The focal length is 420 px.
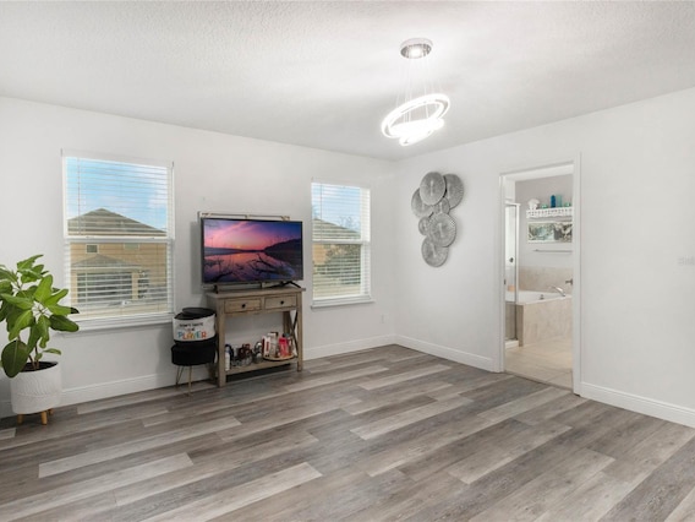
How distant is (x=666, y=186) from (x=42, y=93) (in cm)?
487

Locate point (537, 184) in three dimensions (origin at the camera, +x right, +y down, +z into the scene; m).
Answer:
(3.11, -1.25, 7.06)

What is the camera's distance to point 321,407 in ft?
11.6

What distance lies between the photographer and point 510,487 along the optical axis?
7.84ft

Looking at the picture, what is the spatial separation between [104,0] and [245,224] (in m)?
2.41

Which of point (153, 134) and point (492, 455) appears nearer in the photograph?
point (492, 455)

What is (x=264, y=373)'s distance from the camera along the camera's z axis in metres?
4.43

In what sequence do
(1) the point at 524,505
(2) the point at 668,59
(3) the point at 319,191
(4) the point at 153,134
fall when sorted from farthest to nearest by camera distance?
(3) the point at 319,191, (4) the point at 153,134, (2) the point at 668,59, (1) the point at 524,505

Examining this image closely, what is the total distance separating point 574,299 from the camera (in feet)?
12.8

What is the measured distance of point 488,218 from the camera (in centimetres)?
463

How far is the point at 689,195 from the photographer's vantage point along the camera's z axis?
3253 millimetres

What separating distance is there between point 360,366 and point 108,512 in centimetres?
294

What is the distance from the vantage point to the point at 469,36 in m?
2.39

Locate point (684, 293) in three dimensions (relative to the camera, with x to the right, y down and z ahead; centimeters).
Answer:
(253, 24, 328)

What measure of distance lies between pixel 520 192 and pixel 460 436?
5388 millimetres

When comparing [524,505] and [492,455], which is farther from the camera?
[492,455]

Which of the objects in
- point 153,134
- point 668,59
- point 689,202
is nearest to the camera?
point 668,59

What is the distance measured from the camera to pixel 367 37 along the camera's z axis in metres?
2.39

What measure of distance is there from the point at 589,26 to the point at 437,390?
118 inches

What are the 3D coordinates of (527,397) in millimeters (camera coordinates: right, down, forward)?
(1595, 1210, 3814)

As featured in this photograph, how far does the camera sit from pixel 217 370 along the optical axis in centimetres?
404

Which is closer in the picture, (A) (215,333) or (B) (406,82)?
(B) (406,82)

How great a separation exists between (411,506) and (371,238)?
12.2 feet
